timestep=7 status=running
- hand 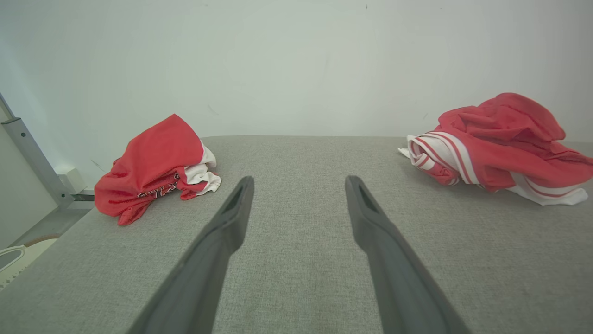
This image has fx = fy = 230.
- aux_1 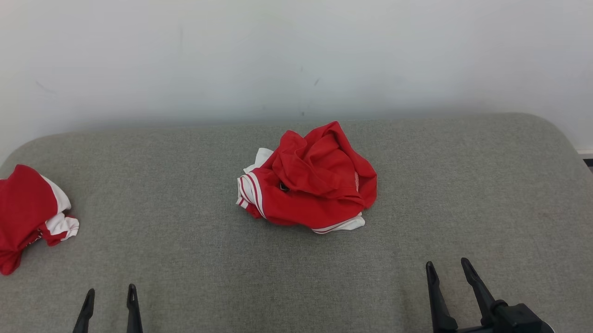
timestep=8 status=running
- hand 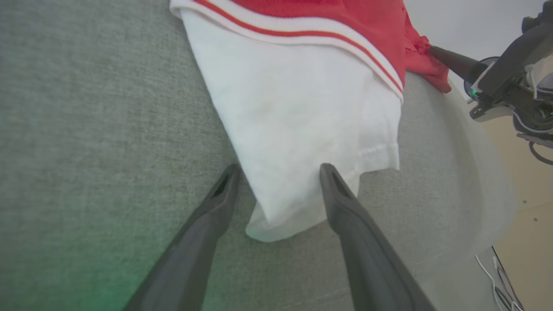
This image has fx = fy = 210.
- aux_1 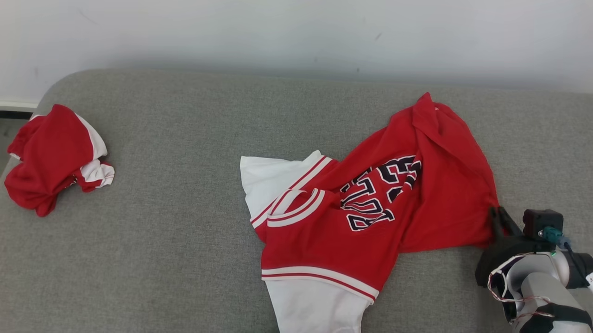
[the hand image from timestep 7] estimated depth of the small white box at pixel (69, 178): 72.5cm
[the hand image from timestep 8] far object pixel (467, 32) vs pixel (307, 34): Pixel (467, 32)
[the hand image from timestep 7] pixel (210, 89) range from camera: 59.4cm
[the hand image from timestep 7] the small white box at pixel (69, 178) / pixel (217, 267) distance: 98.9cm
